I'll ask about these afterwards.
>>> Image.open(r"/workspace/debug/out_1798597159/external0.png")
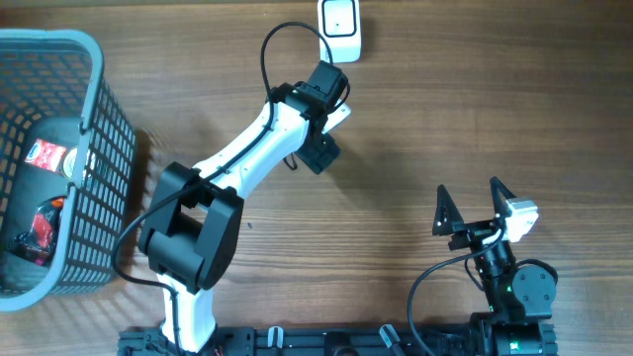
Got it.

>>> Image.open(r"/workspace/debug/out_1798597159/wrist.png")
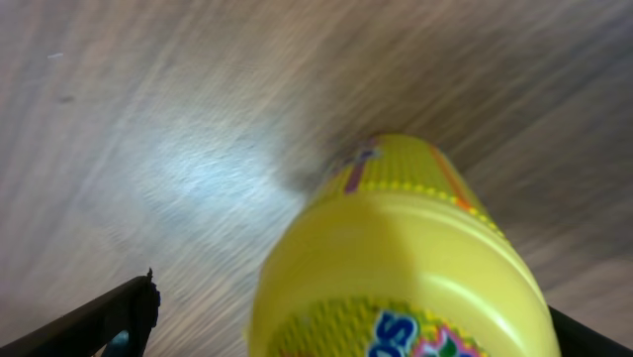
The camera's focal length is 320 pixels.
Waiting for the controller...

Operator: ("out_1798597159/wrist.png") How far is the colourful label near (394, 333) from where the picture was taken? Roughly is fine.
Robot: 0.05 meters.
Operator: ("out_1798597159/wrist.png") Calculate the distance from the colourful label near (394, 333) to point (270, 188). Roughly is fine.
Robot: 0.11 meters.
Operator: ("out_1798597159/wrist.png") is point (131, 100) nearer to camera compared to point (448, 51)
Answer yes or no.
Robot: No.
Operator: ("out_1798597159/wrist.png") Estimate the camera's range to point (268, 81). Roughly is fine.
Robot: 0.14 meters.
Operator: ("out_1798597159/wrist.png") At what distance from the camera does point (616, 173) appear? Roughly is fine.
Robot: 0.12 meters.
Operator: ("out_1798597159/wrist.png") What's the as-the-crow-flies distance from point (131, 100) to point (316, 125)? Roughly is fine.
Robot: 0.09 meters.
